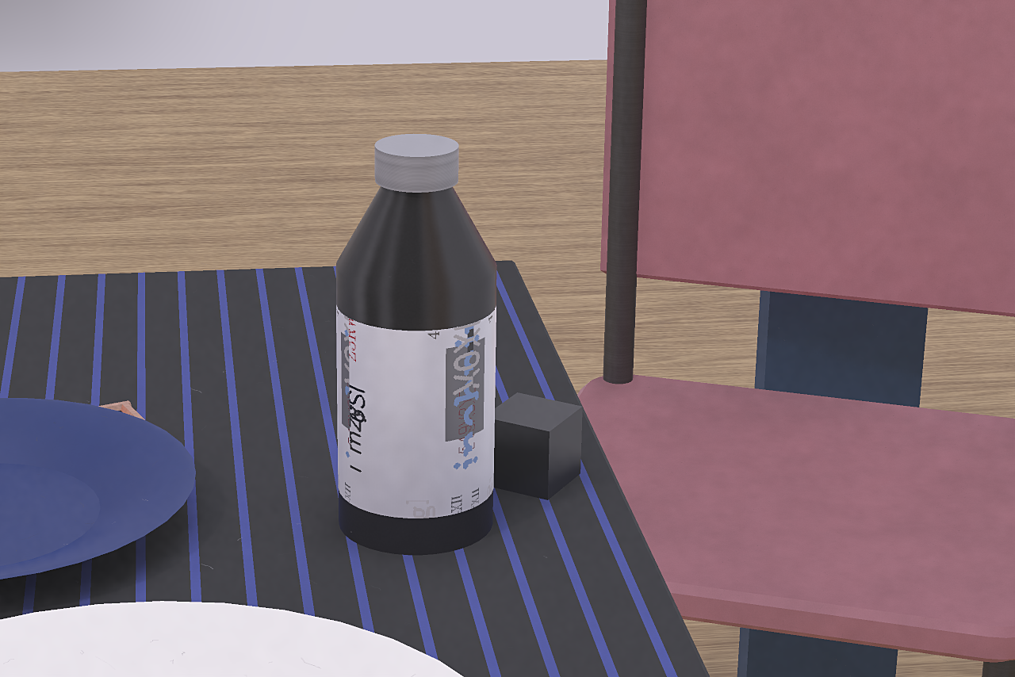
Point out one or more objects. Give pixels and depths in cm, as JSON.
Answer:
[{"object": "block", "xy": [536, 445], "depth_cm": 87.0}]

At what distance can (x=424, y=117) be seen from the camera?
4681mm

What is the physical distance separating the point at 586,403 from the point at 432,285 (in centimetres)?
125.4

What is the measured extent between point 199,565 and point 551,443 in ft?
0.475

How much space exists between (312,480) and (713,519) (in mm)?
962

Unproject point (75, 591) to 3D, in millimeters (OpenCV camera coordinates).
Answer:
(-153, 90, 797)

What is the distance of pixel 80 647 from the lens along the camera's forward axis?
2.399 feet

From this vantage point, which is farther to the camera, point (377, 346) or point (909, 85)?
point (909, 85)

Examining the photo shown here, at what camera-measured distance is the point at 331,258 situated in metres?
3.829

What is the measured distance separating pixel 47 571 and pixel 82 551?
24mm

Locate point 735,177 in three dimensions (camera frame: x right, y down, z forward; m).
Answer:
(0.202, -0.143, 2.000)

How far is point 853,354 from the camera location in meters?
2.197

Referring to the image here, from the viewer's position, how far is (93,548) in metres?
0.796

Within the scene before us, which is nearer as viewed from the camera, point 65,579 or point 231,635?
point 231,635

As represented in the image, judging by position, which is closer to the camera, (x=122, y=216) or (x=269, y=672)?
(x=269, y=672)

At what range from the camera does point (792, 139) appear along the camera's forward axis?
1974mm

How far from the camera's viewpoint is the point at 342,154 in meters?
4.413

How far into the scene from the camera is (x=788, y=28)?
6.370 ft
